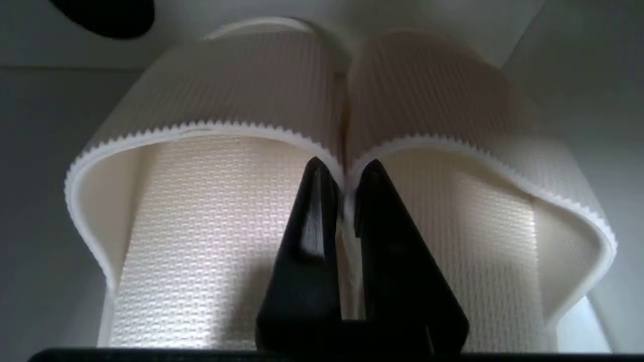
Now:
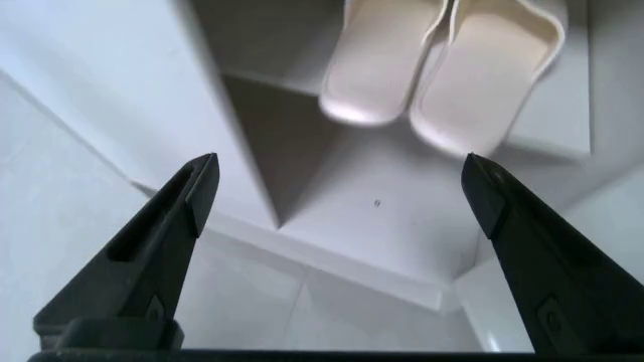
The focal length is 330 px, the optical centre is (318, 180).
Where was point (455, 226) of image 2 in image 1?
out of view
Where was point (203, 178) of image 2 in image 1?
on the gripper
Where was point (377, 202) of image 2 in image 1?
out of view
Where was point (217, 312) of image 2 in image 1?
out of view
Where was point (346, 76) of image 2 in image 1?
out of view
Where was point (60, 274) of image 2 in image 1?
out of view
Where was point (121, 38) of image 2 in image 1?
out of view
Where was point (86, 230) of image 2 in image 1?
out of view
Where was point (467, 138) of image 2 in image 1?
out of view
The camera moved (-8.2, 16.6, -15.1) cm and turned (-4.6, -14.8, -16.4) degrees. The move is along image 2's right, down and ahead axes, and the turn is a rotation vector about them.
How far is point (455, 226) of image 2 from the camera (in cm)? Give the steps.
Match in image 1: out of view, so can't triangulate
Depth by eye ≈ 42.7 cm
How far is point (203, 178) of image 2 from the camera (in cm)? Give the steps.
Match in image 1: it moves with the camera, so can't triangulate
Depth by eye ≈ 11.2 cm
